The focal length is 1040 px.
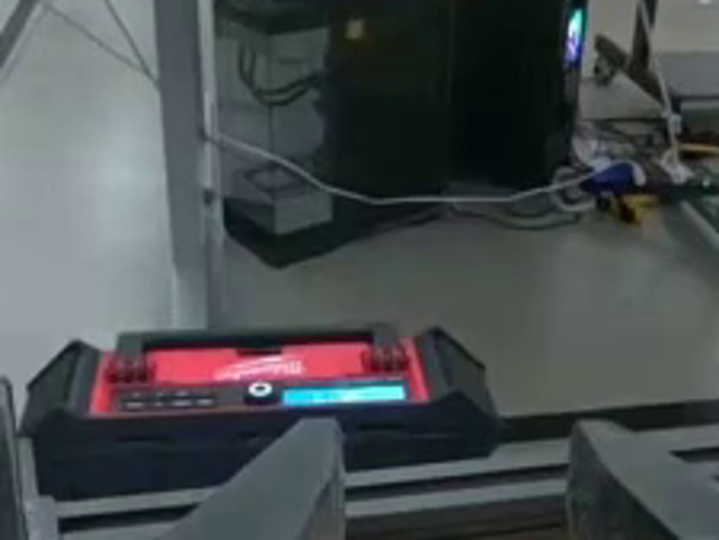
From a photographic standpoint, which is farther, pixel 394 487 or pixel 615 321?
pixel 615 321

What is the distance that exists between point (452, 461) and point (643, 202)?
223.6cm

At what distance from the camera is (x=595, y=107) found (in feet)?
9.508

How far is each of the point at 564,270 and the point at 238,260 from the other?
0.692 m

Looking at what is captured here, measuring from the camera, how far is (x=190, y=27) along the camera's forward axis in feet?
5.886

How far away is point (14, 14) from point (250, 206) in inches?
84.64

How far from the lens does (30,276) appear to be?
215.3 centimetres

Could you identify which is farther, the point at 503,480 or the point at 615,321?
the point at 615,321

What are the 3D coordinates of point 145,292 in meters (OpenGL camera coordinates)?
(-0.434, -0.046, -2.106)

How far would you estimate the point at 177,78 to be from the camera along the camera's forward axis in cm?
184.3

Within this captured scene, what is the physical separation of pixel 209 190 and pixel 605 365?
82.5 cm

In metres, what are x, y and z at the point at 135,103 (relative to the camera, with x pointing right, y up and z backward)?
(-0.654, 0.485, -3.038)

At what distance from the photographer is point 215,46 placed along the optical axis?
2091 millimetres

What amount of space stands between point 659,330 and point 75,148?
159.1 centimetres

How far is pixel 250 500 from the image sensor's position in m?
0.084

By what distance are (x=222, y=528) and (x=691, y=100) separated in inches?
112.91

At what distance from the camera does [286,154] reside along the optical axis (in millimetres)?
2180

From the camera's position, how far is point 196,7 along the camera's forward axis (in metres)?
1.790

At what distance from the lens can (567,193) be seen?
8.117 feet

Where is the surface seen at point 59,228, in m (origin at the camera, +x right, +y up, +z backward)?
(-0.679, 0.093, -2.347)
